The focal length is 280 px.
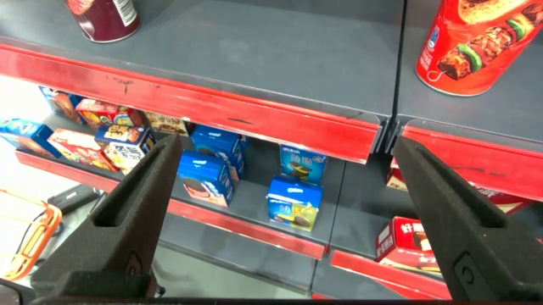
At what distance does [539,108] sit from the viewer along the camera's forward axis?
9.15 inches

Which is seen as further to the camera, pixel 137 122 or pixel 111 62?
pixel 137 122

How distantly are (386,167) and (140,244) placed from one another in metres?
0.684

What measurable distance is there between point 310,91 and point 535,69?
0.213 meters

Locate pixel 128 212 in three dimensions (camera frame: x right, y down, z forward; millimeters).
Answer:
(-42, 18, 83)

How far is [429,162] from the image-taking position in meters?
0.105

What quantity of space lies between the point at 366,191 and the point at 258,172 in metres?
0.264

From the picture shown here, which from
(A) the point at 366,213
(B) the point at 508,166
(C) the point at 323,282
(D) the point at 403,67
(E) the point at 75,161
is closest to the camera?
(B) the point at 508,166

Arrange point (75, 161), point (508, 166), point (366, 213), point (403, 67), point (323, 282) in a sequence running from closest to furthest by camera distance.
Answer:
point (508, 166)
point (403, 67)
point (366, 213)
point (75, 161)
point (323, 282)

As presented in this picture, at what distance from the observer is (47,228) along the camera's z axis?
1.057m

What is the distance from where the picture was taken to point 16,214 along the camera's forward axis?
1.155m

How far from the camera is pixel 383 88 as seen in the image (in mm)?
258

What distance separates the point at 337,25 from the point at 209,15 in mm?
155

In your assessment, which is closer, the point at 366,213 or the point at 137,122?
the point at 366,213

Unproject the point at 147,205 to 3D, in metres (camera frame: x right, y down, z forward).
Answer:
(-0.039, 0.017, 0.088)

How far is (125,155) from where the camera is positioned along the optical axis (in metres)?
0.610

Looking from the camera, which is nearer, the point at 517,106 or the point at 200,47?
the point at 517,106

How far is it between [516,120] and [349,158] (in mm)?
136

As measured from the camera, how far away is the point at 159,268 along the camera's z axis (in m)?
1.083

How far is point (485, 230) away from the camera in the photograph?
0.075m

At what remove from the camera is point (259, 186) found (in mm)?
670

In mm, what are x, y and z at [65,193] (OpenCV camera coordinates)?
(-903, 184, 1219)
